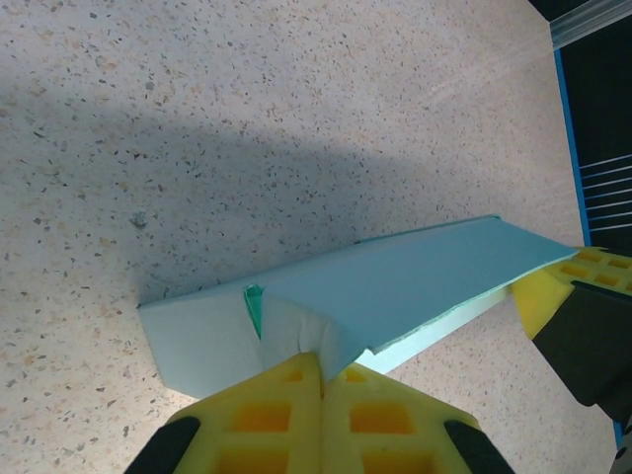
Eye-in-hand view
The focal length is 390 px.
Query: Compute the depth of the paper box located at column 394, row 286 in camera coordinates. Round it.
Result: approx. 11 cm
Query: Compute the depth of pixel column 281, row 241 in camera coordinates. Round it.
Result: approx. 23 cm
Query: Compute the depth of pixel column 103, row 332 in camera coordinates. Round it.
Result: approx. 17 cm
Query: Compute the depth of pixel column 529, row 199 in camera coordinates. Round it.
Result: approx. 48 cm
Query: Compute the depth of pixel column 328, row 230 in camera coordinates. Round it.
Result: approx. 26 cm
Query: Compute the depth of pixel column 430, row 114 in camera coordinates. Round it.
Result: approx. 37 cm
